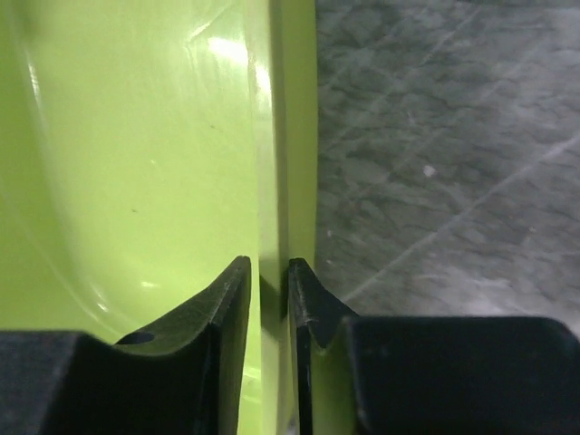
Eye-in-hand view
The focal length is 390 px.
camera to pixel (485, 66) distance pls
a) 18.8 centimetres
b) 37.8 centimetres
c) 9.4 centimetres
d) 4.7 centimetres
a)
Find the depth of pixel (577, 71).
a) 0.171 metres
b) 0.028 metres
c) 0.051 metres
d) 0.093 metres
a)
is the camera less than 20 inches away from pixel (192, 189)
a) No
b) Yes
b)
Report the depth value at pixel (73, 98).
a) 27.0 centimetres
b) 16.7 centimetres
a)
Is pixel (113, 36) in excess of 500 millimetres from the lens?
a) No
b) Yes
a)
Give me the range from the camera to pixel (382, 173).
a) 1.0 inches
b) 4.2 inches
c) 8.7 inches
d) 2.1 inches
c)
